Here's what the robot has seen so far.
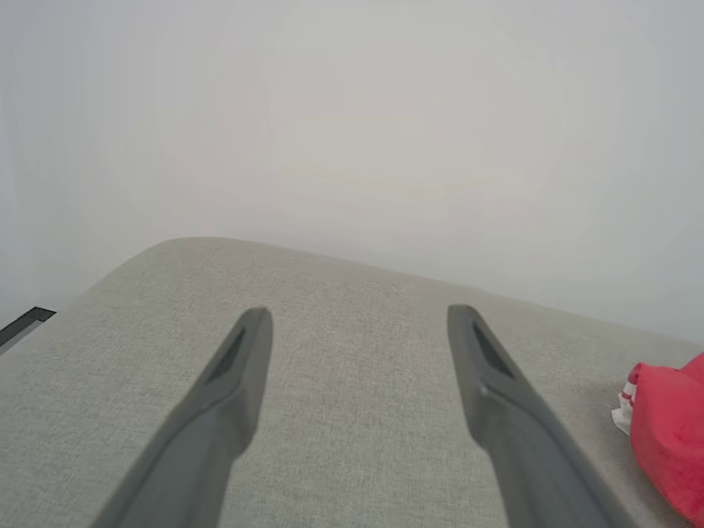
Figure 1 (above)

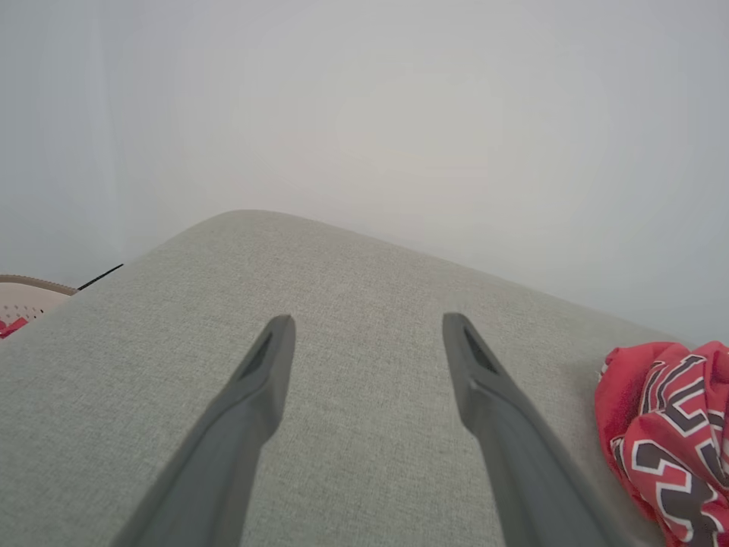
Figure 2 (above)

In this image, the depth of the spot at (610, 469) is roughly 24.7 centimeters.
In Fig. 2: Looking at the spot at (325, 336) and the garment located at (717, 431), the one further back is the spot at (325, 336).
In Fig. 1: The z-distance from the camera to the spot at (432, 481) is 26.7 centimeters.
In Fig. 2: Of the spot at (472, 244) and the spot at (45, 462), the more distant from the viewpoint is the spot at (472, 244).
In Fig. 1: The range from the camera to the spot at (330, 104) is 57.7 centimeters.
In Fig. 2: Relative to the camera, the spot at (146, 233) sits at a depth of 79.7 centimeters.
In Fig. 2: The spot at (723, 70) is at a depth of 45.2 centimeters.
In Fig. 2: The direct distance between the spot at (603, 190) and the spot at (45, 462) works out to 68.8 centimeters.
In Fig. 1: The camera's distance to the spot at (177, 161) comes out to 65.0 centimeters.
